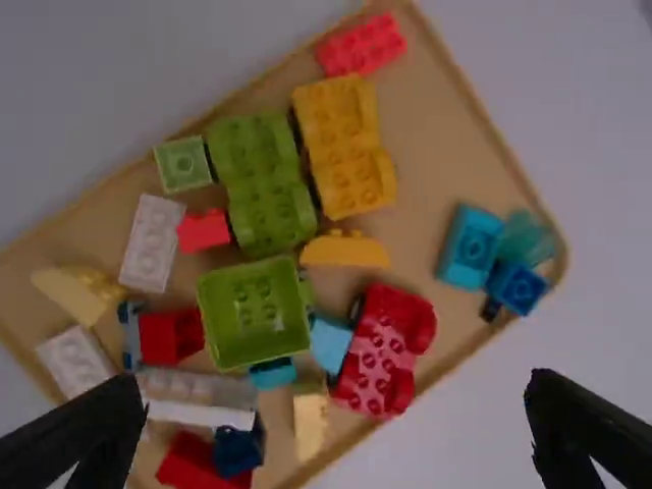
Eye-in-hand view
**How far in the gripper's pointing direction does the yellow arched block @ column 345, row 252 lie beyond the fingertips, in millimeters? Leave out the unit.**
175

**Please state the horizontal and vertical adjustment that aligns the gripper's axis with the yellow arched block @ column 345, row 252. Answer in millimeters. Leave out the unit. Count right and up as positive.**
7, -50

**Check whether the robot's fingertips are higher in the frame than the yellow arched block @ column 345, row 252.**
no

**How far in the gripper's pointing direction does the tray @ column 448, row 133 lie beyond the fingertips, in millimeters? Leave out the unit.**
250

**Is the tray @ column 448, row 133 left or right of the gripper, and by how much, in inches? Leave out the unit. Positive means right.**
3.5

